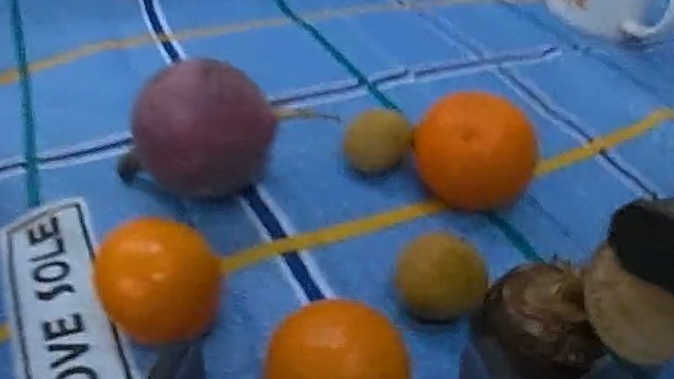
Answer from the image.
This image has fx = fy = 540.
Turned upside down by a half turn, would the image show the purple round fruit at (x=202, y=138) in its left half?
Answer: No.
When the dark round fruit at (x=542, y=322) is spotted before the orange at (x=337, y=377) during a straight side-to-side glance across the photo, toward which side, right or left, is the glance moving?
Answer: Left.
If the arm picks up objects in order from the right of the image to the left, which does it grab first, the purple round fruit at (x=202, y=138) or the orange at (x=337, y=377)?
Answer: The orange.
